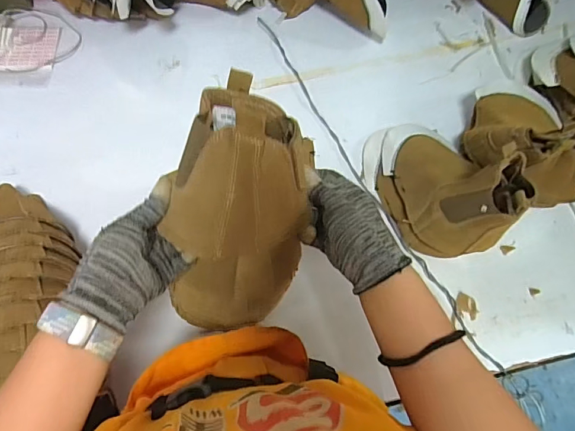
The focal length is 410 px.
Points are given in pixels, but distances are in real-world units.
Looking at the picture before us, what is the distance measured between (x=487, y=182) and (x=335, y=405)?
1.332ft

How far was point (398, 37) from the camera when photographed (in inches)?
34.74

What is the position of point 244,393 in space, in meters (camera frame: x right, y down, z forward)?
(-0.036, 0.142, 0.333)

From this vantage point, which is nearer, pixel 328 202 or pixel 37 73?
pixel 328 202

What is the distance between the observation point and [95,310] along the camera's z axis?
1.051 feet

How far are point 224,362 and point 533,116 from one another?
0.664 metres

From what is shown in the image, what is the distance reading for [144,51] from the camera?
2.689 ft

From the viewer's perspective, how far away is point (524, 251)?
0.726 meters

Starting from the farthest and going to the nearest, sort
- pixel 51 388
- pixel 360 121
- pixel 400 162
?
pixel 360 121, pixel 400 162, pixel 51 388

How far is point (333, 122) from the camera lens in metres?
0.780

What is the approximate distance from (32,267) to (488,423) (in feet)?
1.666

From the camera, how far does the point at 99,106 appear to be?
0.765m

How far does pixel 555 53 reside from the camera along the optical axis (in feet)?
2.692

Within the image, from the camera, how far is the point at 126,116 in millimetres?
770

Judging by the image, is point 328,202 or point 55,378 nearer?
point 55,378

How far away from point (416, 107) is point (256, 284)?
21.89 inches

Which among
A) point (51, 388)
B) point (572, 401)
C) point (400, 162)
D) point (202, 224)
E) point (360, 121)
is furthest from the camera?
point (572, 401)

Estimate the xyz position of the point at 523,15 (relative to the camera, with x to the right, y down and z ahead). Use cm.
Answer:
(47.2, -40.9, 89.1)

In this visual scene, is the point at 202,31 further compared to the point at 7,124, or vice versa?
the point at 202,31

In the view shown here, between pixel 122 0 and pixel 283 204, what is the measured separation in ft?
1.896

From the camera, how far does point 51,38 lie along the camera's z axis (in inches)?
31.42

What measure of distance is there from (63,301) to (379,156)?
0.565 m

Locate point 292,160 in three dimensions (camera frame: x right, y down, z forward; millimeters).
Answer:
(2, -45, 341)
